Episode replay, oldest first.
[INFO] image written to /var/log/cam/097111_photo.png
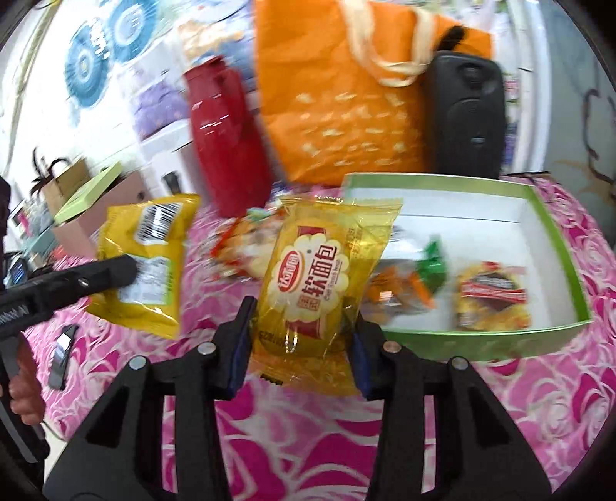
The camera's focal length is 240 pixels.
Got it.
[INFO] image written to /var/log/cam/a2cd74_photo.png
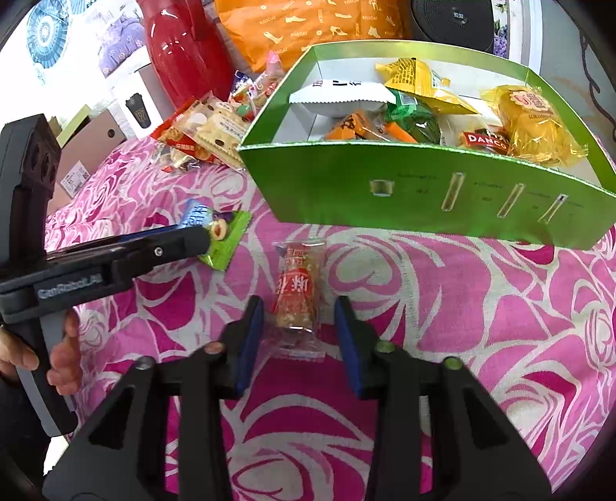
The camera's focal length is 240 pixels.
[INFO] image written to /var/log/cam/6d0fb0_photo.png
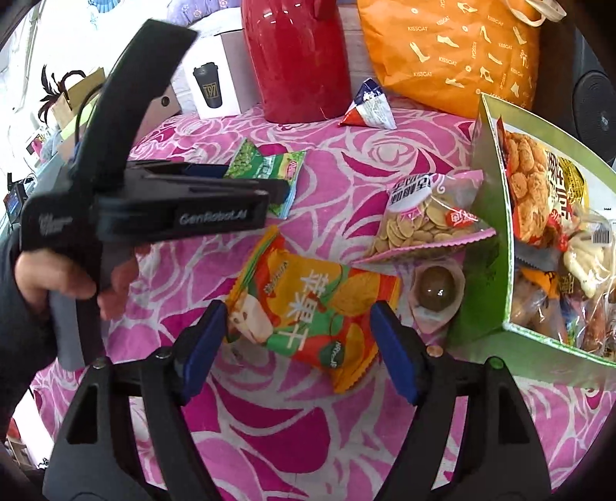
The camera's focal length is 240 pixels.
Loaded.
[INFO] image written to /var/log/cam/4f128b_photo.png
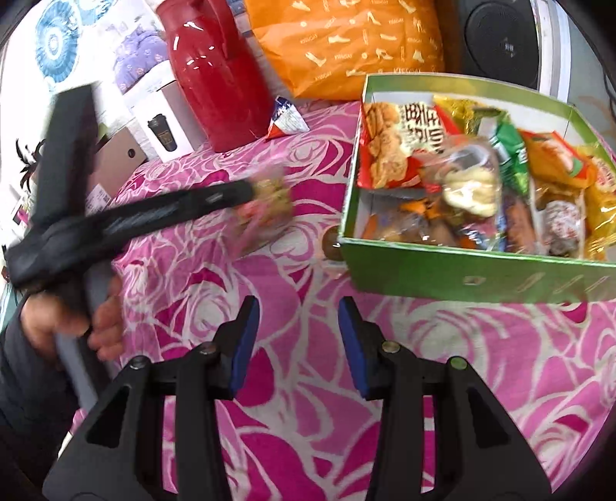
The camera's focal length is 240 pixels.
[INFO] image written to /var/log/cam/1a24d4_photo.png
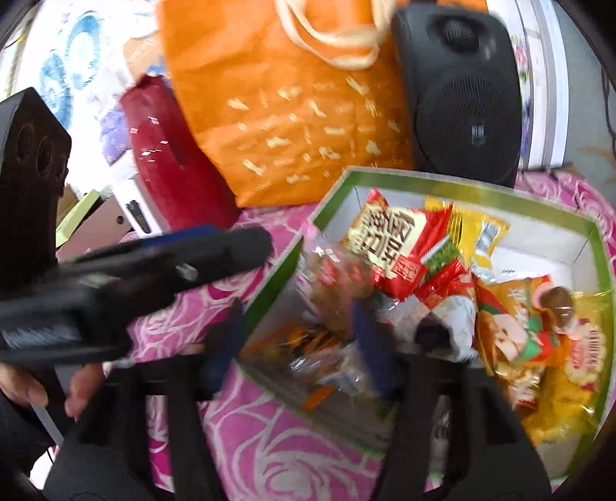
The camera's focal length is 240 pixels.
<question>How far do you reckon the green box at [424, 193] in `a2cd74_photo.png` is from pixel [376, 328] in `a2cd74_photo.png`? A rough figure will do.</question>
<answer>Looks like 7 cm.</answer>
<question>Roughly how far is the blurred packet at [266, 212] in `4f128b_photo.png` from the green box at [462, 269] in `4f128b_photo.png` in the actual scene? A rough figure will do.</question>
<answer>Somewhere around 14 cm.</answer>
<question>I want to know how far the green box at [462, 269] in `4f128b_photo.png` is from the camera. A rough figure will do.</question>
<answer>About 9 cm.</answer>
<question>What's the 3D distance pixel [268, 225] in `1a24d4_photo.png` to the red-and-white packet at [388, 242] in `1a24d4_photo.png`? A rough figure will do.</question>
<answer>roughly 20 cm</answer>
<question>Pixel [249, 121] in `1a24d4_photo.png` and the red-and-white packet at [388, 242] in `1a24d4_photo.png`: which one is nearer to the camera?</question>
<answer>The red-and-white packet at [388, 242] in `1a24d4_photo.png` is in front.</answer>
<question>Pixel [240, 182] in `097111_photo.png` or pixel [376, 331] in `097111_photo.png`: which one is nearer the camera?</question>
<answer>Going with pixel [376, 331] in `097111_photo.png`.</answer>
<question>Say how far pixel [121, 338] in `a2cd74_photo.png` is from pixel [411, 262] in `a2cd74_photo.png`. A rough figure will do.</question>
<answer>Close to 21 cm.</answer>
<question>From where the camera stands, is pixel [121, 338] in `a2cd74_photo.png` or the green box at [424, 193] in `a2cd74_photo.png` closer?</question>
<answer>The green box at [424, 193] in `a2cd74_photo.png` is the nearer one.</answer>
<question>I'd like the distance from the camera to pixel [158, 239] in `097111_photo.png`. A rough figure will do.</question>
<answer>Its depth is about 14 cm.</answer>
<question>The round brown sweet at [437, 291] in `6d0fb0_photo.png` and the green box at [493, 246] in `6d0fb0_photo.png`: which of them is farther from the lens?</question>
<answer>My answer is the round brown sweet.</answer>
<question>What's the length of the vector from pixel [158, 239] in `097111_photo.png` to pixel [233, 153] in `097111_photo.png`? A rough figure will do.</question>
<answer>Just about 28 cm.</answer>
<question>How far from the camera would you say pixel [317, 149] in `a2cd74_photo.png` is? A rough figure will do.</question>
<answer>About 10 cm.</answer>
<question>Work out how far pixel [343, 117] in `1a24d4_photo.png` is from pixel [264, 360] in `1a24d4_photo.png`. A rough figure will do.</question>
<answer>Straight line: 26 cm.</answer>
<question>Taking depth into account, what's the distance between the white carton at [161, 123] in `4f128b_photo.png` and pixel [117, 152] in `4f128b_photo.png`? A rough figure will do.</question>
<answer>About 22 cm, straight-line.</answer>
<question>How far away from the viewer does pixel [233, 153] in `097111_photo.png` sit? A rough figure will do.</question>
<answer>Roughly 37 cm.</answer>
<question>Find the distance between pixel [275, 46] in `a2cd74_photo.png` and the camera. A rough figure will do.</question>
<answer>25 cm, roughly.</answer>
